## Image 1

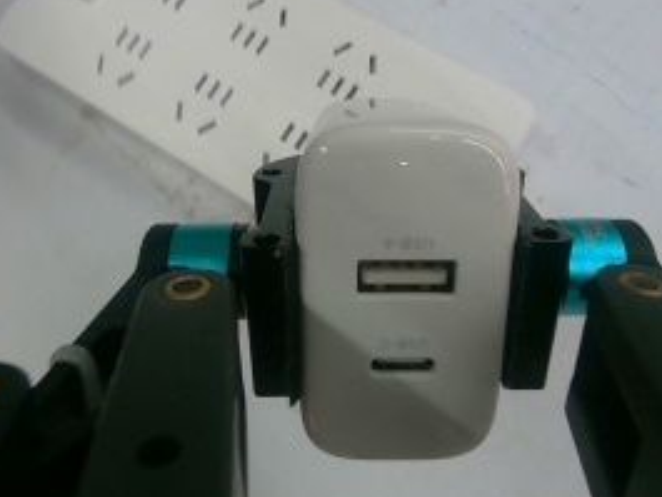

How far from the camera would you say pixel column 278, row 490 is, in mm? 212 millimeters
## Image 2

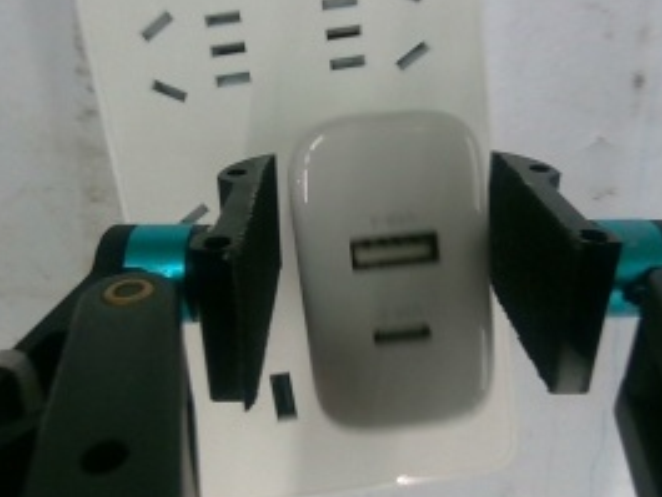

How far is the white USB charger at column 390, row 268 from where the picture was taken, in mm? 103 millimeters
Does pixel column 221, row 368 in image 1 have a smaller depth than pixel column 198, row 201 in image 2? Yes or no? Yes
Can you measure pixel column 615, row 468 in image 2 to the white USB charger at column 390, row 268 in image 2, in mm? 128 millimeters
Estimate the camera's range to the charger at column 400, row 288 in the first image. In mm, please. 90 millimeters
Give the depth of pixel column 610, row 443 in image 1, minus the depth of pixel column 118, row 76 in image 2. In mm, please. -47 millimeters
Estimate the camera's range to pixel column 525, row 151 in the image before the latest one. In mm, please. 222 millimeters
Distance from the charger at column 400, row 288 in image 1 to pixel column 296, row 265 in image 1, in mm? 18 millimeters
